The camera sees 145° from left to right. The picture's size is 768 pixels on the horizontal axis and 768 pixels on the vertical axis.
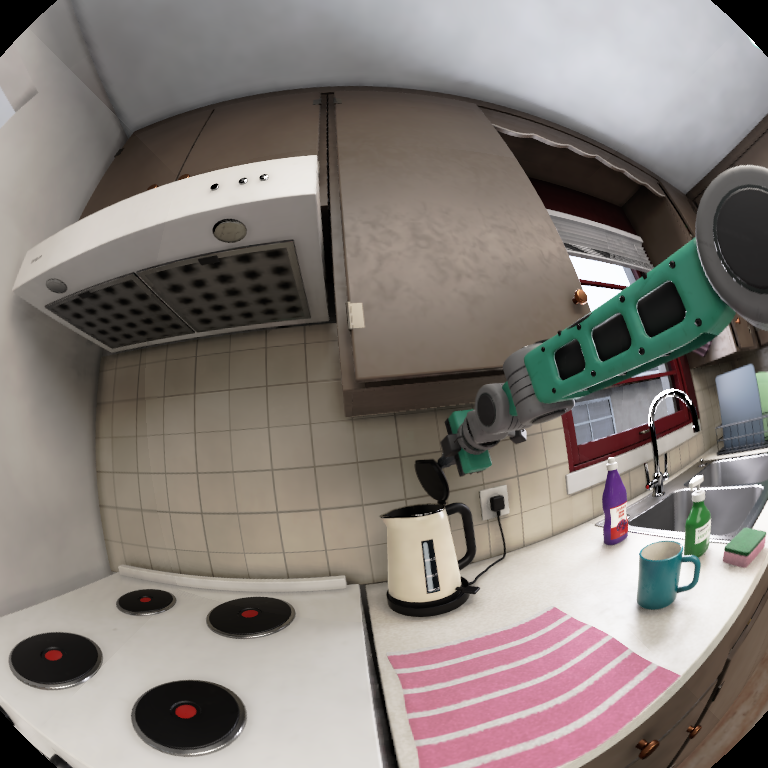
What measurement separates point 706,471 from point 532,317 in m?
1.182

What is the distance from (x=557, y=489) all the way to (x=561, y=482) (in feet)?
0.084

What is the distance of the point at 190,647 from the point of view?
0.302 m

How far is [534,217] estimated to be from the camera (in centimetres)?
58.4

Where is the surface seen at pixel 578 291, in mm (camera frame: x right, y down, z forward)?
(394, -187, 508)

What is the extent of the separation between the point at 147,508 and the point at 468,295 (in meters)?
0.966

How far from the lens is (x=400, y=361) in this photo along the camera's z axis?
45.6 centimetres

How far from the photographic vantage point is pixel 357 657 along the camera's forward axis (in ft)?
1.093

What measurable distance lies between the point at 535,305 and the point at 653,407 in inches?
28.04

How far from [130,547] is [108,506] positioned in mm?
143

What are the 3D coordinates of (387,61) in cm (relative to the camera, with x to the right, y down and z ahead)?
(1.2, -110.1, 61.5)

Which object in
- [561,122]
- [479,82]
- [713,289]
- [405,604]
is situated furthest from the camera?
[561,122]

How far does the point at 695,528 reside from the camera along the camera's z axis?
307mm

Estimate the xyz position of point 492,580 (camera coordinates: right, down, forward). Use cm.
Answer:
(24.9, 45.1, 56.5)

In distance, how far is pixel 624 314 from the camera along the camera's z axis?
18.6 centimetres

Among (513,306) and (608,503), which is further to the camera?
(608,503)

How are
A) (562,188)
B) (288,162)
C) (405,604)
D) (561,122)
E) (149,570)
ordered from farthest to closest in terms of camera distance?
1. (562,188)
2. (561,122)
3. (149,570)
4. (405,604)
5. (288,162)

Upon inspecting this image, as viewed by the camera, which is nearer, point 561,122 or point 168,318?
point 168,318

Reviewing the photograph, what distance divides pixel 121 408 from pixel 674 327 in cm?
114.0

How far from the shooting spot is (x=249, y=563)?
63.4cm

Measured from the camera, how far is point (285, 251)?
488mm

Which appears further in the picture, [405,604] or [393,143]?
[393,143]

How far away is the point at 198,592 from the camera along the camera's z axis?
534mm
